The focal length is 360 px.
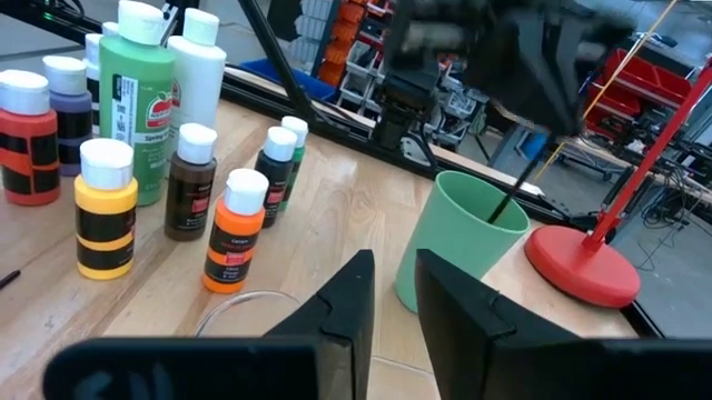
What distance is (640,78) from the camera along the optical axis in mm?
3524

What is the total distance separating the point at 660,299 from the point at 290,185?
301.0 centimetres

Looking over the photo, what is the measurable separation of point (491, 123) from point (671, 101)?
1.705 metres

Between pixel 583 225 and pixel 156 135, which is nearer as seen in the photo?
pixel 156 135

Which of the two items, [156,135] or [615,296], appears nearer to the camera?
[156,135]

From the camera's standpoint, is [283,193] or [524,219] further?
[283,193]

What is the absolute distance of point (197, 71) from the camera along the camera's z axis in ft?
1.013

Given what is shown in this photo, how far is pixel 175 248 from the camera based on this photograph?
0.299 m

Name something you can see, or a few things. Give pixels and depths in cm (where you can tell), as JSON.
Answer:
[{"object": "pale green plastic cup", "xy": [456, 250], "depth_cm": 28.7}, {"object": "red desk lamp", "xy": [581, 261], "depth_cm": 47.8}, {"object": "thin dark-handled brush", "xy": [511, 192]}]

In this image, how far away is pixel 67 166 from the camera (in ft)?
1.025

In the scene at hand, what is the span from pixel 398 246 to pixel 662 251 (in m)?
3.845

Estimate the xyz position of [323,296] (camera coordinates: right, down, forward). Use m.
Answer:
(-0.007, 0.019, 0.074)

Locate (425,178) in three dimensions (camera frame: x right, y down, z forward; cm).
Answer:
(11.4, -4.0, 60.7)

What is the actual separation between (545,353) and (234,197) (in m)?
0.222

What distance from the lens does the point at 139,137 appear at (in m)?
0.282

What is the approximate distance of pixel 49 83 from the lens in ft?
0.901

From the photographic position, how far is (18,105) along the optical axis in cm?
24.1

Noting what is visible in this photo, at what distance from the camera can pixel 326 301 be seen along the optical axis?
7.1cm
